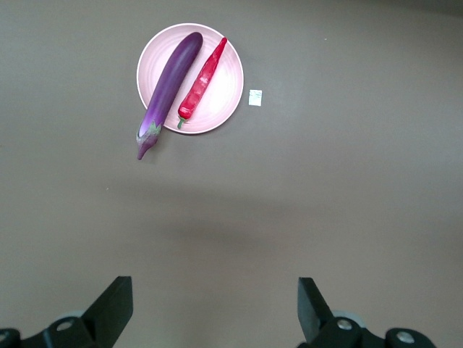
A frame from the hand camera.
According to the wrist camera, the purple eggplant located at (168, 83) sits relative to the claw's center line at 8 inches up.
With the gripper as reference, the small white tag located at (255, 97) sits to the right.
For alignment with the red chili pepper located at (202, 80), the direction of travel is left.
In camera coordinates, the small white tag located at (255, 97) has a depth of 22 inches.
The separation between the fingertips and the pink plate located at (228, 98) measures 17 inches.
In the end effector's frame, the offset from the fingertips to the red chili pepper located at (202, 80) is 2 inches left, 8 inches up and 15 inches forward.
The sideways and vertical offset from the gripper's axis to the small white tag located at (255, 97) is 2 inches right and 7 inches up.
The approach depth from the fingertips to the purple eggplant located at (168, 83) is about 14 inches.
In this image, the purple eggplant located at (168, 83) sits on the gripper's left.
